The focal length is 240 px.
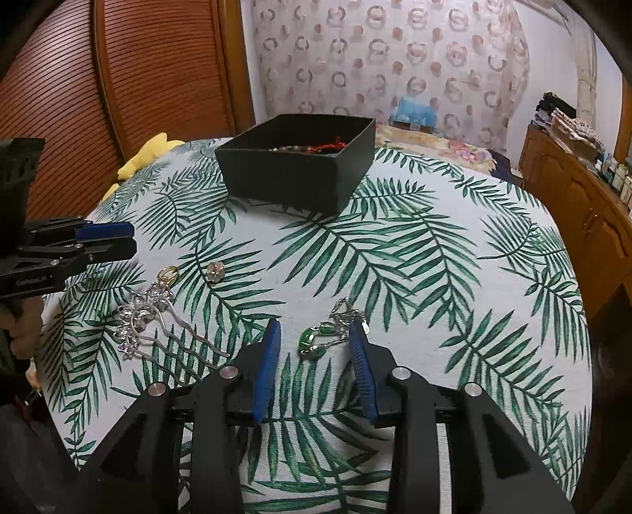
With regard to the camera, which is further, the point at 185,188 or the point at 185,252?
the point at 185,188

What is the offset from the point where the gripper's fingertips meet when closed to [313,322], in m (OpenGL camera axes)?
(-0.002, 0.003, -0.014)

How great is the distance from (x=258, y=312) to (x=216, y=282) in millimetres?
45

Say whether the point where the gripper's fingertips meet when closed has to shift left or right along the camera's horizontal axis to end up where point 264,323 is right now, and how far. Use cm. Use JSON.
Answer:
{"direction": "left", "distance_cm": 3.2}

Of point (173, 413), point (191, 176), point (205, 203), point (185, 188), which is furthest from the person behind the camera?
point (191, 176)

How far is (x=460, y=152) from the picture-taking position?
0.992 m

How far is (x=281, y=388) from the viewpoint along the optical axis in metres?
0.118

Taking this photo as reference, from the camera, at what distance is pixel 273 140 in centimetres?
27.7

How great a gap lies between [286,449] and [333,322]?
0.078m

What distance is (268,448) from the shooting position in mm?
96

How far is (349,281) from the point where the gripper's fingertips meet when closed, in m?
0.047

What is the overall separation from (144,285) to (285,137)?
0.801ft

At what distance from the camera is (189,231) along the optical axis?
21.3 cm

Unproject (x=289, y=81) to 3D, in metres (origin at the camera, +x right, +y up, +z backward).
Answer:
(-0.224, 1.656, -1.711)

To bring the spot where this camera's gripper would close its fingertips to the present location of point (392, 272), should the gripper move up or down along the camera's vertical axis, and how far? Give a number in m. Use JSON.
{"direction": "up", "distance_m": 0.032}

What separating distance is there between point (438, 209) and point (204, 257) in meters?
0.215

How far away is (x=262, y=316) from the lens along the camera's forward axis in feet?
0.488

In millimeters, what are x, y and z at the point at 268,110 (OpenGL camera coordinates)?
(-459, 1534, -2002)

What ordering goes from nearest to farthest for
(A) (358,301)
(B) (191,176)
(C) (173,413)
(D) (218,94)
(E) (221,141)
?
(C) (173,413) → (A) (358,301) → (B) (191,176) → (E) (221,141) → (D) (218,94)

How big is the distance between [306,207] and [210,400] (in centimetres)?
17.8

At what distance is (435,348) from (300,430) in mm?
87

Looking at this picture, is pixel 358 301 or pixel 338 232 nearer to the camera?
pixel 358 301

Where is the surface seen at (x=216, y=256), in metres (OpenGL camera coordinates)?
(-0.080, 0.008, -0.187)

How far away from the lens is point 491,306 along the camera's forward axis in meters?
0.135

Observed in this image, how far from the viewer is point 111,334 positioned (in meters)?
0.141

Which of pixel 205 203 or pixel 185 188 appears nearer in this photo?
pixel 205 203

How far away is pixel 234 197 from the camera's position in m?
0.244
